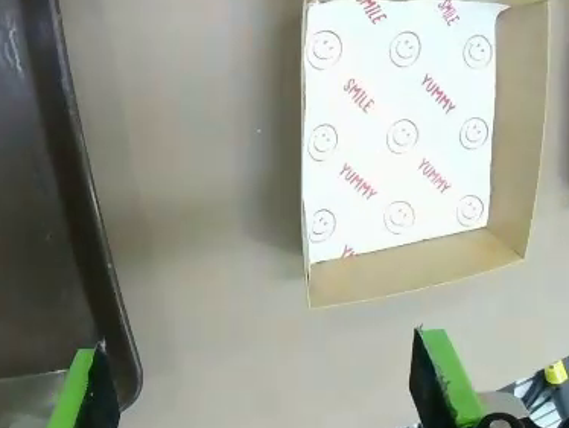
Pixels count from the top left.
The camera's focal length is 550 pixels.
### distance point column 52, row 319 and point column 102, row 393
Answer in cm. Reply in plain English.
~14.5 cm

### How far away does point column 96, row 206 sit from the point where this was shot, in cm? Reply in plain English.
It's about 21.0 cm away.

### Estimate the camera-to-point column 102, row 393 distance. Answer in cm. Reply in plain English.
The depth is 12.3 cm.

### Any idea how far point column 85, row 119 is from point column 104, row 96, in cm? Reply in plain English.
Approximately 1.3 cm.

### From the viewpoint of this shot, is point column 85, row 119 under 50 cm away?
Yes

